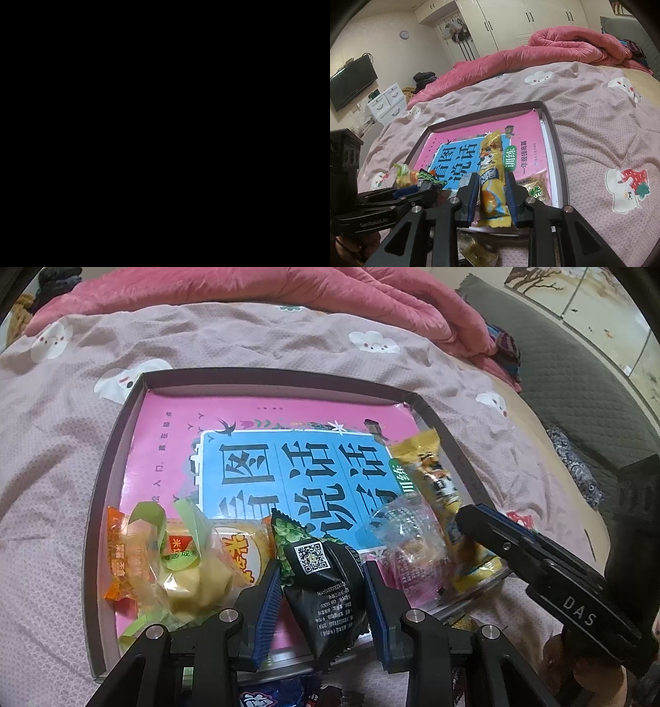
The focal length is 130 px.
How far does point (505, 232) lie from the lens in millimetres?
100

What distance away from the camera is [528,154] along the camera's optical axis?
7.23 inches

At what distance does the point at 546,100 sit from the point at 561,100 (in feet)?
0.121

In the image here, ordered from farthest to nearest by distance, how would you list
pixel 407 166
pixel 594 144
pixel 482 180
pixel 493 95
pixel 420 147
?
pixel 493 95 → pixel 420 147 → pixel 407 166 → pixel 594 144 → pixel 482 180

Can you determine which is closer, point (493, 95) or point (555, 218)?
point (555, 218)

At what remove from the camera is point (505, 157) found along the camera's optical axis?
19.7 cm

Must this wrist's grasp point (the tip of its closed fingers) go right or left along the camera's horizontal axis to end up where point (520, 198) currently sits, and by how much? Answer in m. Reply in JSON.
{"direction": "right", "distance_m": 0.017}

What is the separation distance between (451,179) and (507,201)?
0.428 ft

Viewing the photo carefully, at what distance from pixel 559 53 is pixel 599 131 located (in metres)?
0.551

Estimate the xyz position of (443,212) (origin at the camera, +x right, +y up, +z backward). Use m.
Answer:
(-0.030, -0.042, -0.064)

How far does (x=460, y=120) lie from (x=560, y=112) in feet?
0.735

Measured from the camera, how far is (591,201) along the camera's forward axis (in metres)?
0.100

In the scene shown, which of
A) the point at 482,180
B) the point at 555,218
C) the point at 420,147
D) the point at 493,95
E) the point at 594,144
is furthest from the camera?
the point at 493,95

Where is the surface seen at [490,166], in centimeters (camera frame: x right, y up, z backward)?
(-0.2, -2.4, -12.7)

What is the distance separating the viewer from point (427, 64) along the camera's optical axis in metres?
2.003

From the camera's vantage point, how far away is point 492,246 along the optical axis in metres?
0.110

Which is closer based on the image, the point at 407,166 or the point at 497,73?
the point at 407,166

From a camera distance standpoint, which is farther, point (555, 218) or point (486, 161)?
point (486, 161)

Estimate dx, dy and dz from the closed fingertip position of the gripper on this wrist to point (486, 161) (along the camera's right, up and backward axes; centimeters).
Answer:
(-0.8, 1.7, -0.5)

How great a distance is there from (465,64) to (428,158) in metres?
0.884

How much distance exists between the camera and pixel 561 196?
11.5cm

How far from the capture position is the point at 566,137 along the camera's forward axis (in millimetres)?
177

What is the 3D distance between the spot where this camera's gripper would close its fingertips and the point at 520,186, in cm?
4.0

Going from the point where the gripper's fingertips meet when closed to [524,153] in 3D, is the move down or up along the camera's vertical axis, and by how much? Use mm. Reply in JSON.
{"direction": "up", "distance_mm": 22}

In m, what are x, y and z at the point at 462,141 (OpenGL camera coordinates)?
(-0.065, 0.005, -0.263)

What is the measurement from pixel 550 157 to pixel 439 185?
0.163 meters

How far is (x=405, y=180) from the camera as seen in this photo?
0.168 m
